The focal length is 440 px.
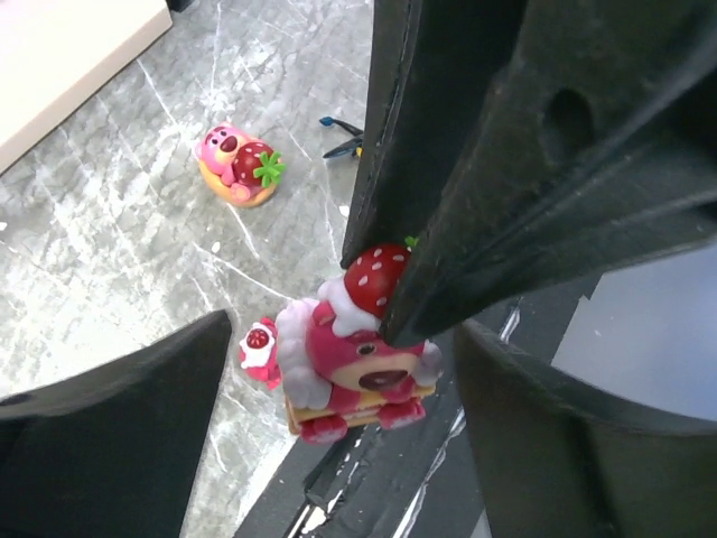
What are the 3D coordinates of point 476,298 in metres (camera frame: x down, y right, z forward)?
(0.006, 0.028, 0.101)

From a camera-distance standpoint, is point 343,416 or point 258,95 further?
point 258,95

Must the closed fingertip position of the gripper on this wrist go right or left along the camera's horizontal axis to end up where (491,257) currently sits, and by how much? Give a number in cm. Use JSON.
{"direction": "right", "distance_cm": 3.2}

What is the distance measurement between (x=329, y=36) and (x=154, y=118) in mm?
171

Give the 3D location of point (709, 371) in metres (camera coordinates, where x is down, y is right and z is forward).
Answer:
(0.098, 0.346, 0.425)

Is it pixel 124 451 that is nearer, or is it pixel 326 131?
pixel 124 451

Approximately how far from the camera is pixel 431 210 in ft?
0.371

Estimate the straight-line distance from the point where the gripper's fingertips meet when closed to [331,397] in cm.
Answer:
2.9

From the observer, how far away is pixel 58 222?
1.010ft

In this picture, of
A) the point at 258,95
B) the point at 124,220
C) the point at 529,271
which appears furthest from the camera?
the point at 258,95

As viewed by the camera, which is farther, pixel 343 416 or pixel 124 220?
pixel 124 220

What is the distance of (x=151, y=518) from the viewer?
0.310ft

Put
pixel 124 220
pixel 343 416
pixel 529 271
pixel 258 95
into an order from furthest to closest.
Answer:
pixel 258 95, pixel 124 220, pixel 343 416, pixel 529 271

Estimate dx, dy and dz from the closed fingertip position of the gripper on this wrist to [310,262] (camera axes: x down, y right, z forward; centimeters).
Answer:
(-2.5, -3.1, 19.9)

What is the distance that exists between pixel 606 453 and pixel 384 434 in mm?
298

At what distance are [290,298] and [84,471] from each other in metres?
0.269

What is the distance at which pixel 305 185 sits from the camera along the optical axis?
0.360m

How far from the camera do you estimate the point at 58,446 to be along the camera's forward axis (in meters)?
0.065

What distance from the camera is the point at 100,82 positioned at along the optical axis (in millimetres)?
325

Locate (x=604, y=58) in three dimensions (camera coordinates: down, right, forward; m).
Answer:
(-0.021, 0.024, 0.042)

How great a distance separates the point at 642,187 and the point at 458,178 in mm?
33

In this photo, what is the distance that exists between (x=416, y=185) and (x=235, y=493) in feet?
0.936

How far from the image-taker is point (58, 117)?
312 mm

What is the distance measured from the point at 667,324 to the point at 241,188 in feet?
1.365

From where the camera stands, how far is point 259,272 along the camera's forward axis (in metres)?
0.337

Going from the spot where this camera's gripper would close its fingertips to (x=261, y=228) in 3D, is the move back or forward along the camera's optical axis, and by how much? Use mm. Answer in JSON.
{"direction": "forward", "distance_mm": 194}

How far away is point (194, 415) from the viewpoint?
118mm
